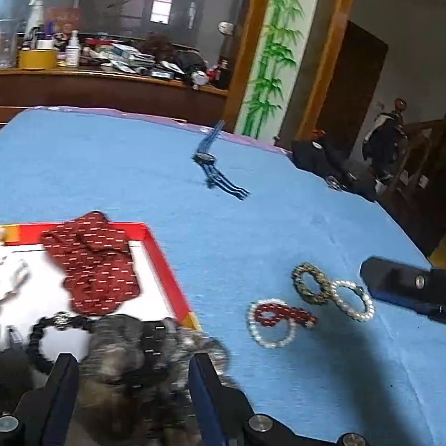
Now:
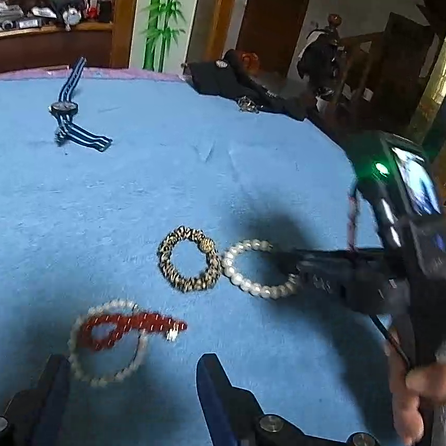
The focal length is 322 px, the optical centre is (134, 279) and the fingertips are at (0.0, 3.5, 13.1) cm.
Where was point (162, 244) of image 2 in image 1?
[295, 271]
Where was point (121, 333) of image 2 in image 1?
[280, 318]
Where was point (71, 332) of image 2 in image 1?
[249, 311]
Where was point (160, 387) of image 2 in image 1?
[305, 354]
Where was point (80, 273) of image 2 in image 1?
[245, 277]
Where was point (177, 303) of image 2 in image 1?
[308, 309]
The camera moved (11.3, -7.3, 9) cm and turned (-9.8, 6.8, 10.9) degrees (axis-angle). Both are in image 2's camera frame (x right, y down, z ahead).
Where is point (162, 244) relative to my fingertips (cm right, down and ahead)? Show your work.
In image 1: (295, 271)
Lens distortion: too large to triangulate
Depth by eye ≈ 26.9 cm
Right of the camera = (x - centre x) × depth / focal length = (162 - 134) × 26.9 / 322 = 2.3 cm
Down from the camera = (y - centre y) × depth / focal length = (244 - 279) × 26.9 / 322 = -2.9 cm
Offset = (right, down, depth) - fingertips = (2.3, -2.9, 26.9) - (0.0, 3.5, 13.1) = (2.3, -6.4, 13.8) cm
Would the fingertips close on that exact spot? no
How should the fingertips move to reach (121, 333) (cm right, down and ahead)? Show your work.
In image 1: (280, 318)
Lens distortion: too large to triangulate
Depth by eye ≈ 21.3 cm
Right of the camera = (x - centre x) × depth / focal length = (121 - 134) × 21.3 / 322 = -0.9 cm
Down from the camera = (y - centre y) × depth / focal length = (333 - 279) × 21.3 / 322 = 3.6 cm
Offset = (right, down, depth) - fingertips = (-0.9, 3.6, 21.3) - (0.0, 3.5, 13.1) = (-0.9, 0.1, 8.2) cm
Would the fingertips close on that exact spot? no
